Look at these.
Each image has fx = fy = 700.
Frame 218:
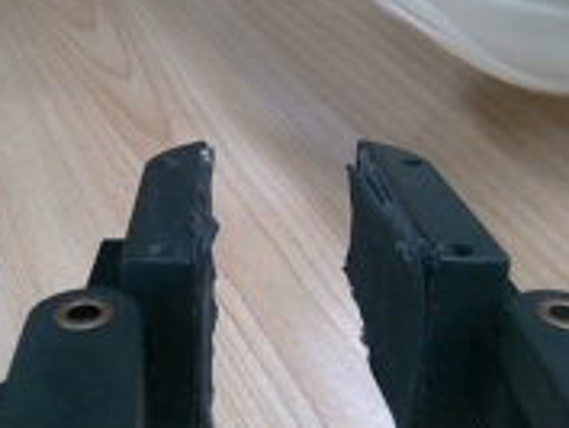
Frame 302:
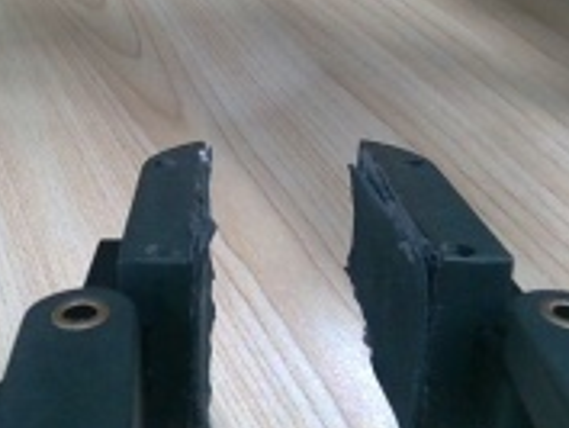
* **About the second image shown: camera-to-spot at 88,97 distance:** 0.25 m
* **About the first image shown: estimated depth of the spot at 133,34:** 0.28 m
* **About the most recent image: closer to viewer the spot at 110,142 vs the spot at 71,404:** the spot at 71,404
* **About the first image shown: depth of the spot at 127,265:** 0.07 m
